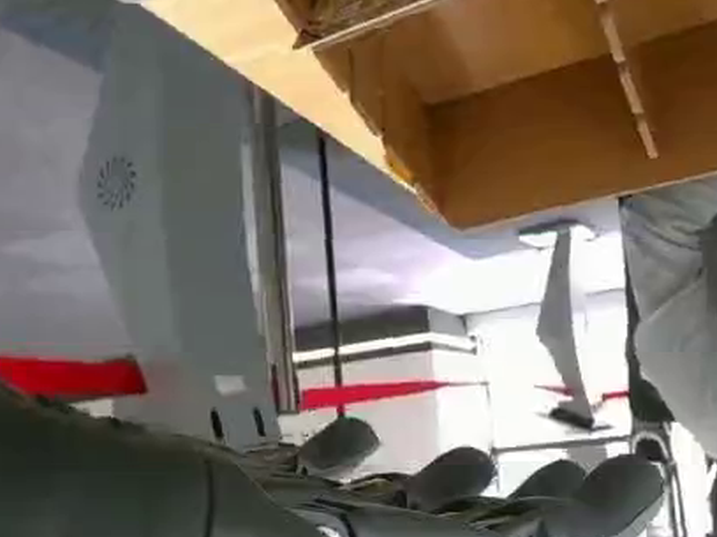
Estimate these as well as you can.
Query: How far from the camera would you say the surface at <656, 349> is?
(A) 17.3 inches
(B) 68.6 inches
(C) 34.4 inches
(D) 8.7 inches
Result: (C) 34.4 inches
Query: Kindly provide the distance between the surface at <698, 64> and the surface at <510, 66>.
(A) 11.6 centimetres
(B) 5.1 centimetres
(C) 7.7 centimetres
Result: (C) 7.7 centimetres
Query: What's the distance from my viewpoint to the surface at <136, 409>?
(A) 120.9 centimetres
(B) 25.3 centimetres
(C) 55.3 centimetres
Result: (A) 120.9 centimetres
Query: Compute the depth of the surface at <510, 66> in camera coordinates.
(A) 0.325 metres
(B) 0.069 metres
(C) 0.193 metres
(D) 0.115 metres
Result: (A) 0.325 metres
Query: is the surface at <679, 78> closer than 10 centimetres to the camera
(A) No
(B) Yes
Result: (A) No
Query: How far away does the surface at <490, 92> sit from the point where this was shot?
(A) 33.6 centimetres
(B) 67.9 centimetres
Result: (A) 33.6 centimetres
